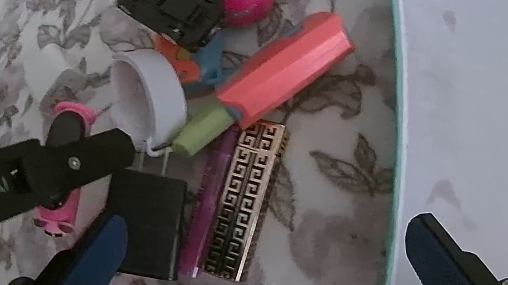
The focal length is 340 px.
Sweeping the gold patterned clip at (244, 201) farther from the black charger at (149, 218): fingers go on which side of the gold patterned clip at (244, 201), right or left, in the camera view? Return JSON.
=> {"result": "left"}
If the black charger at (149, 218) were pushed directly toward the centre of the photo, which way would it move in the image, left or right? Return JSON.
=> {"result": "right"}
